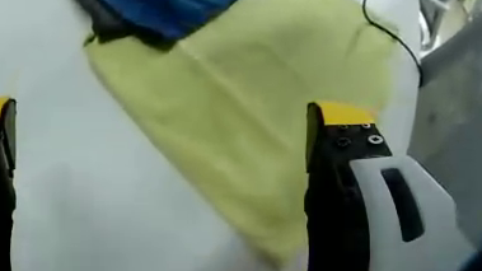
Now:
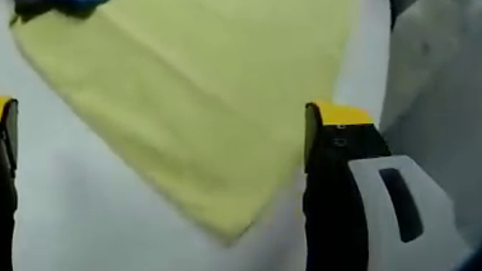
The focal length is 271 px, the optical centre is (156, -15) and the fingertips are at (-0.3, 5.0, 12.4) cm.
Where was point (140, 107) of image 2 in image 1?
[218, 147]
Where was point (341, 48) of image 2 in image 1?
[379, 111]
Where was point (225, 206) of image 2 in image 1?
[281, 237]
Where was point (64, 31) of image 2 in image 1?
[142, 61]
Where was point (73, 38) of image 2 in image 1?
[152, 70]
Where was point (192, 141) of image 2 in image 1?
[260, 182]
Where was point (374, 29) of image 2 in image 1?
[404, 96]
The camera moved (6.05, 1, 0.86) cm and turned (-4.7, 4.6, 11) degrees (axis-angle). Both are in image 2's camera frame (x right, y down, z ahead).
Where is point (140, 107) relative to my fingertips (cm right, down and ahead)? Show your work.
In image 1: (218, 147)
Lens distortion: too large to triangulate
Depth ≈ 16.7 cm
Right of the camera ≈ -1.1 cm
Down from the camera ≈ 8.1 cm
From the fingertips = (right, down, depth) - fingertips = (-1.1, 8.1, 16.7) - (-0.3, 5.0, 12.4) = (-0.8, 3.1, 4.3) cm
Would the fingertips close on that exact spot? no
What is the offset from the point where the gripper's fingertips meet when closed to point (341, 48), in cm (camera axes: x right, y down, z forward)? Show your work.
In image 1: (379, 111)
Lens distortion: too large to triangulate
Depth ≈ 19.8 cm
Right of the camera ≈ 16.7 cm
Down from the camera ≈ 5.8 cm
From the fingertips = (right, down, depth) - fingertips = (16.7, 5.8, 19.8) - (-0.3, 5.0, 12.4) = (17.0, 0.8, 7.4) cm
Would the fingertips close on that exact spot? no
